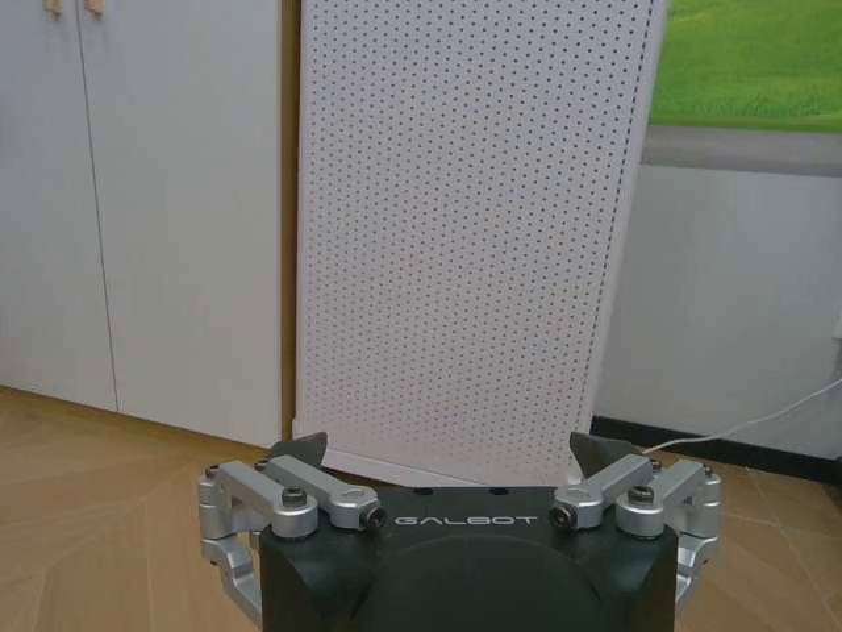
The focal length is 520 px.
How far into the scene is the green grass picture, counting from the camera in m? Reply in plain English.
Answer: Around 1.076 meters.
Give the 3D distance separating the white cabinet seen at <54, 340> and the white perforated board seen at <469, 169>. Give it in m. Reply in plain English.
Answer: They're about 0.982 meters apart.
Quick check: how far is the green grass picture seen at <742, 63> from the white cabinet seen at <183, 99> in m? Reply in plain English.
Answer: Somewhere around 1.115 meters.
